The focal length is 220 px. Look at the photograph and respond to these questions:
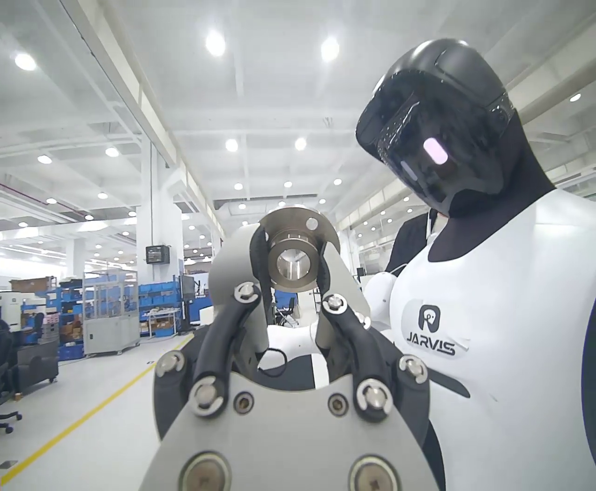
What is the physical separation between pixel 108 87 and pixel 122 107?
41.7 cm

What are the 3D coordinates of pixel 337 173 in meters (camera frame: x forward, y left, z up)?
(7.291, -1.552, 2.480)

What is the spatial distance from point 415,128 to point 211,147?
20.996 feet

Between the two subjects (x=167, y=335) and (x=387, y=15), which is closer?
(x=387, y=15)

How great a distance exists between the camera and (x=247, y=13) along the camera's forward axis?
125.30 inches

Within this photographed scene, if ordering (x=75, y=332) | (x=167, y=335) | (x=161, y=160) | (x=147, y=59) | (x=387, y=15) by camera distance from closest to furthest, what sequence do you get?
(x=387, y=15) < (x=147, y=59) < (x=75, y=332) < (x=161, y=160) < (x=167, y=335)

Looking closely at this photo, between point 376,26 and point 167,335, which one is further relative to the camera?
point 167,335

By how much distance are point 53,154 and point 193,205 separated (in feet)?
11.458

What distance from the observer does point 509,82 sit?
4.576m

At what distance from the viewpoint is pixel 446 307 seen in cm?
24.4

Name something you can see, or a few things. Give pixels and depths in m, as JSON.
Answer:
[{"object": "flanged metal bushing", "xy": [294, 251], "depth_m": 0.137}]

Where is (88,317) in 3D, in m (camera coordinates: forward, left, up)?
(4.613, 4.405, -1.499)

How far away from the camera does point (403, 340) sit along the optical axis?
298 mm

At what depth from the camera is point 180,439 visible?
51 millimetres

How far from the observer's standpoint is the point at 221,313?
8.2cm

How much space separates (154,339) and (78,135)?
205.84 inches

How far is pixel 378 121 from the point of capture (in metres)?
0.311

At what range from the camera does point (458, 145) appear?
0.267 meters
